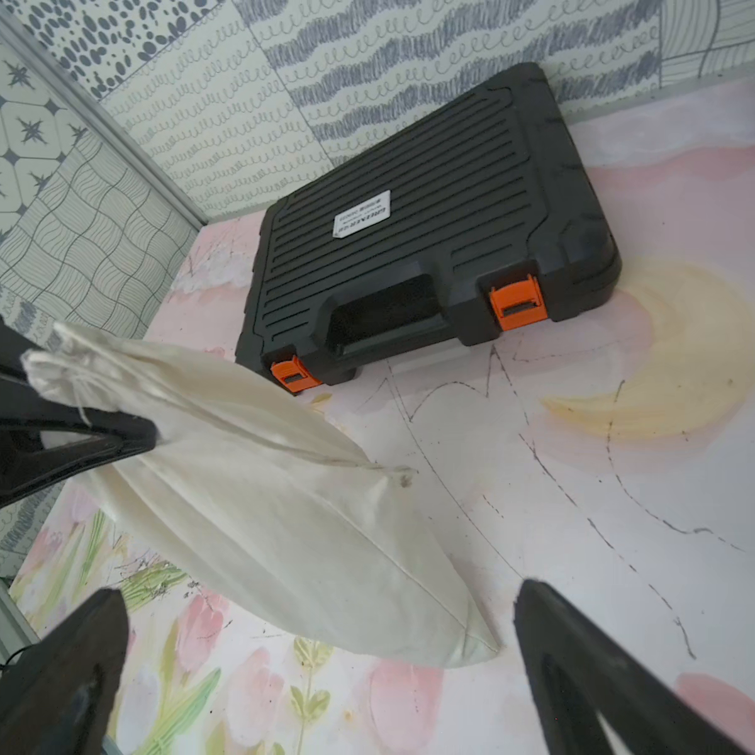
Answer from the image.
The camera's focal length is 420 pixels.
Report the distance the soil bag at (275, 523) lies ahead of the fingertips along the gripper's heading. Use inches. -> 3.4 in forward.
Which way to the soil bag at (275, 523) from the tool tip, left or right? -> Left, I think.
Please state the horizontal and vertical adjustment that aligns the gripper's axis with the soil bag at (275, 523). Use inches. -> It's 0.8 in left and 2.4 in down in the gripper's frame.
